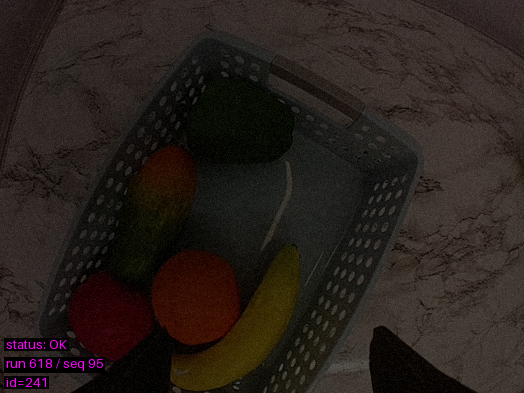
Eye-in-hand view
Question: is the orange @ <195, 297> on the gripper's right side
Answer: no

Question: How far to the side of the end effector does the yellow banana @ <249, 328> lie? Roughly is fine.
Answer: 14 mm to the left

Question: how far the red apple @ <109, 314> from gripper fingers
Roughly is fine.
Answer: 147 mm

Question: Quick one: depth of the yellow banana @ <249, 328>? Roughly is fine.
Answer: 186 mm

